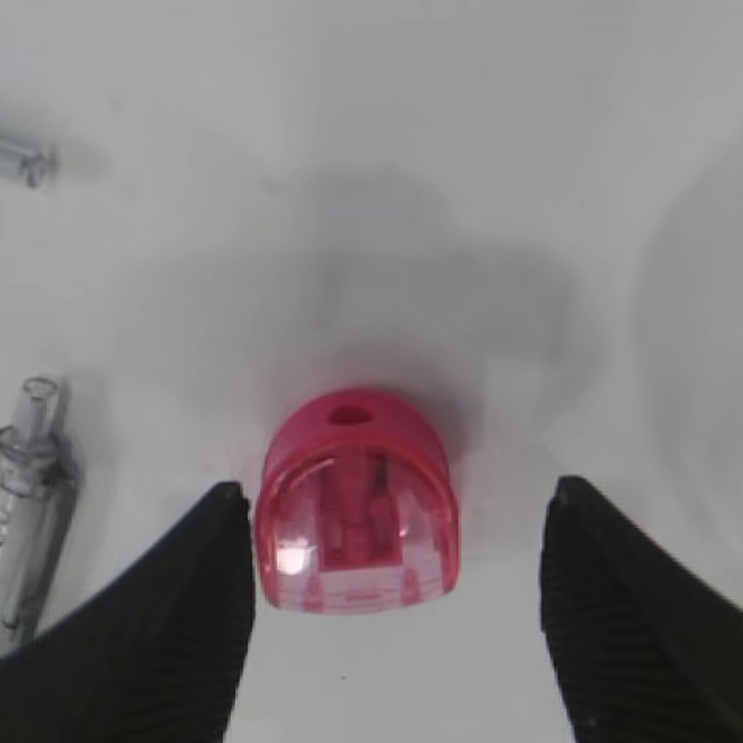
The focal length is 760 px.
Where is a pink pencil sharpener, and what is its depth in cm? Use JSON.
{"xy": [356, 502], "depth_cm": 13.3}
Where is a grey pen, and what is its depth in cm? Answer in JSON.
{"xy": [14, 525], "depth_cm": 13.8}
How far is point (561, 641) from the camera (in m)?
0.110
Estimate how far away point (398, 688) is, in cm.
17.1
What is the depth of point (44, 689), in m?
0.067
